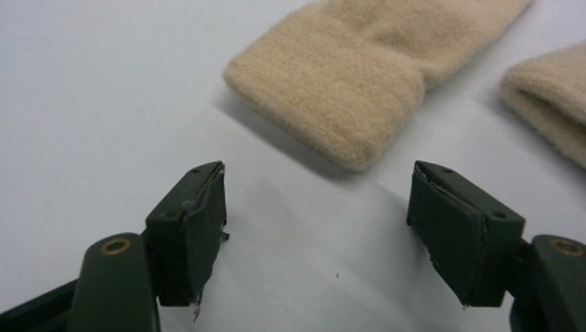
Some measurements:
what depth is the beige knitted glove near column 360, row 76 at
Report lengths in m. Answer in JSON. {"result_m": 0.119}
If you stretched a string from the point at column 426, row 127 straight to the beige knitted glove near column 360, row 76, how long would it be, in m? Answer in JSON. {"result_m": 0.038}
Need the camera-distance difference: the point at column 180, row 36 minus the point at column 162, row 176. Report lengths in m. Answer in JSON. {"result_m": 0.049}
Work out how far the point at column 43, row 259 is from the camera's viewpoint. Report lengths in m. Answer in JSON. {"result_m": 0.101}
